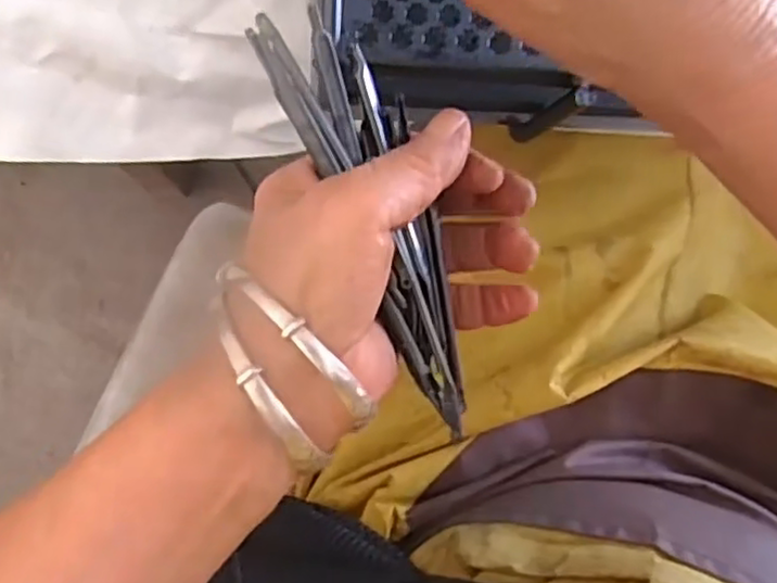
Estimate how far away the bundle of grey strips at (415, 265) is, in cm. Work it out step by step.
Opposite edges: (262, 11), (461, 437)
Physical span ≈ 16.0 cm
Span in pixels = √((461 − 262)² + (437 − 11)²) = 470 px
Focal length ≈ 730 px
Distance from the camera = focal length × physical span ÷ span in pixels = 730 × 16.0 ÷ 470 = 24.9 cm
